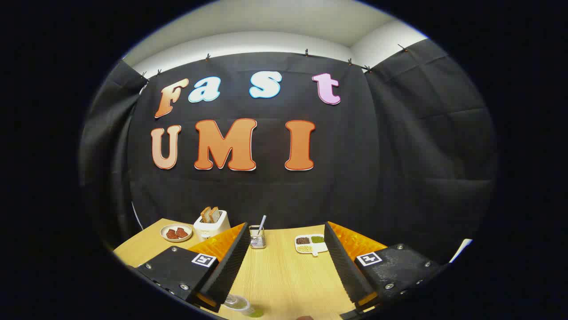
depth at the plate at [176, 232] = 54.2 cm.
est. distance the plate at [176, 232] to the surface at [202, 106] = 86.0 cm.
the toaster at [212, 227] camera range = 46.1 cm.
